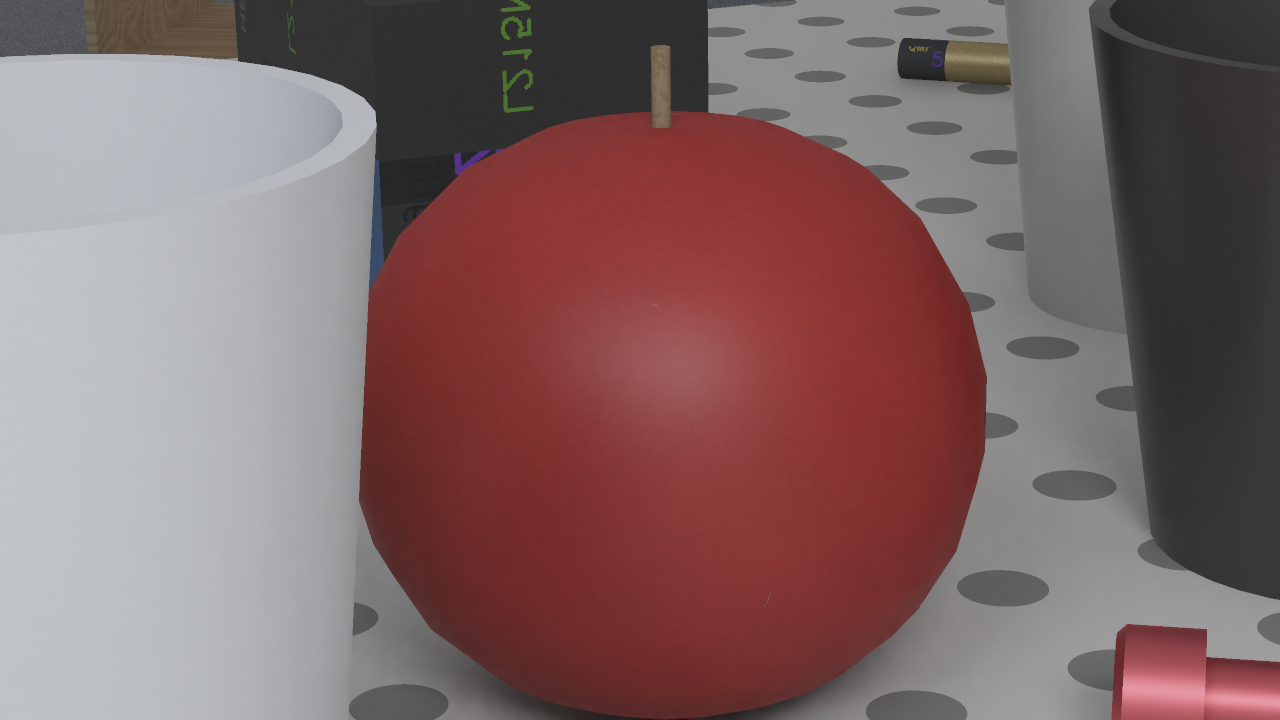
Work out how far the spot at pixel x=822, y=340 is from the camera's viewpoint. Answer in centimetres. about 32.9 centimetres
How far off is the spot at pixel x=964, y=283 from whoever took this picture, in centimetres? about 54.7 centimetres
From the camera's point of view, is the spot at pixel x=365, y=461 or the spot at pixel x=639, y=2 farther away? the spot at pixel x=639, y=2
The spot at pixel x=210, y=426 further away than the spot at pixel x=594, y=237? no
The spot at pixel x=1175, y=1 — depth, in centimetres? about 42.4 centimetres
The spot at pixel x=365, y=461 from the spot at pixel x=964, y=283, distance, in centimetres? about 22.3 centimetres
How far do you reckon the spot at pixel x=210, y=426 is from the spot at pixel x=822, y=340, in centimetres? about 11.7 centimetres
